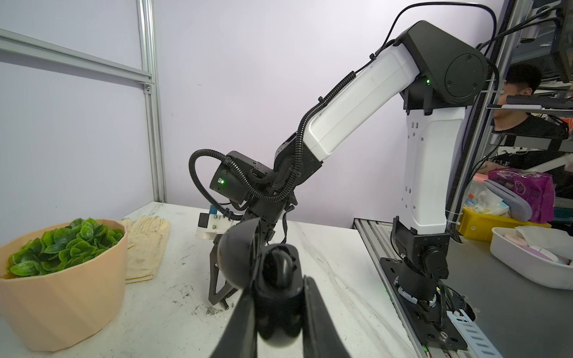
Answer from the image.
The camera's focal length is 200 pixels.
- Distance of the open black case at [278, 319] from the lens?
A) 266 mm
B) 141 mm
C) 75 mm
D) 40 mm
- C
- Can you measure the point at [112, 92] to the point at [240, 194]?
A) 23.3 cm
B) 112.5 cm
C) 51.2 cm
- C
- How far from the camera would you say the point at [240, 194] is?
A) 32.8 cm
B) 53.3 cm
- A
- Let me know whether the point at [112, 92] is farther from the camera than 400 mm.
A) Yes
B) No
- A
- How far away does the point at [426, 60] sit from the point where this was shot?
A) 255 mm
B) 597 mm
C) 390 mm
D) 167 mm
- A
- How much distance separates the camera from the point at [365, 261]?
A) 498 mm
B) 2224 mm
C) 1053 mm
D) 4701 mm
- A
